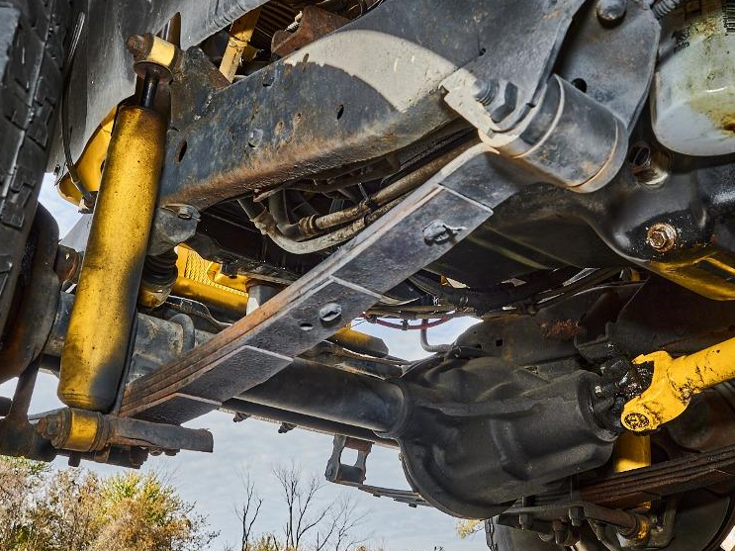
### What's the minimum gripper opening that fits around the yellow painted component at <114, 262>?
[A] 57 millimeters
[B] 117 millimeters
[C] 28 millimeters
[A] 57 millimeters

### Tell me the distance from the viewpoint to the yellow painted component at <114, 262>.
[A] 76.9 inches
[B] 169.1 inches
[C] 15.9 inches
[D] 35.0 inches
[D] 35.0 inches

